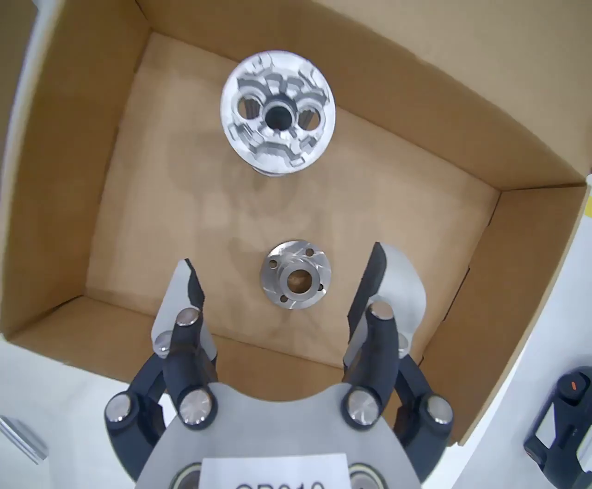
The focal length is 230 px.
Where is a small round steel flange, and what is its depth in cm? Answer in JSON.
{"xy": [297, 277], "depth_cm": 18.5}
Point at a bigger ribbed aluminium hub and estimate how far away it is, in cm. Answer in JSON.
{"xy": [277, 121], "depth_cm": 10.8}
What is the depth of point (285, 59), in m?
0.099
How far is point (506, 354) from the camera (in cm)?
14.5
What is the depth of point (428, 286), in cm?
20.0
